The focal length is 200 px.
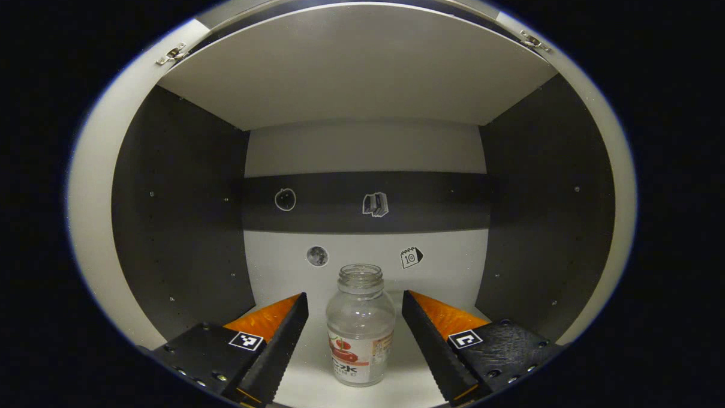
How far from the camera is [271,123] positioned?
0.28 m

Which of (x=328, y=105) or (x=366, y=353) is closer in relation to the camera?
(x=366, y=353)

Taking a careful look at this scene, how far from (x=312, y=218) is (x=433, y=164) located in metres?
0.24

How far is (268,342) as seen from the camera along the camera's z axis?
0.230 feet

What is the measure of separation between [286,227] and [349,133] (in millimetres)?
219

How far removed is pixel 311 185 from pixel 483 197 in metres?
0.32

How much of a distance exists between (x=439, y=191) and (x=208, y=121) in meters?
0.42

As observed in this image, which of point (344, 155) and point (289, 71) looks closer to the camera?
point (289, 71)

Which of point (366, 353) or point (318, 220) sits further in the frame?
point (318, 220)

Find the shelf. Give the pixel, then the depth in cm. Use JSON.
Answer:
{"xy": [355, 69], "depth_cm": 16.7}

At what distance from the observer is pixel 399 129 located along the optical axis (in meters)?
0.33

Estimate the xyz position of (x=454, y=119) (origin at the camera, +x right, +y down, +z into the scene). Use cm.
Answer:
(16.0, -16.8, 28.2)

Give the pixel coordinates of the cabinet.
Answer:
[181,207]

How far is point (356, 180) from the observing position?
12.77 inches

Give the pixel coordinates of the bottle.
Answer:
(361, 327)

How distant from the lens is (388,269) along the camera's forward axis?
0.33m

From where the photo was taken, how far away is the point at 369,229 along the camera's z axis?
32.5 centimetres

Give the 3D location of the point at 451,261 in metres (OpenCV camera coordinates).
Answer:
(0.169, 0.123, 0.327)

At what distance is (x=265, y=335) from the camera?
0.252ft

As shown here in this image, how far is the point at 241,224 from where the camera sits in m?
0.33
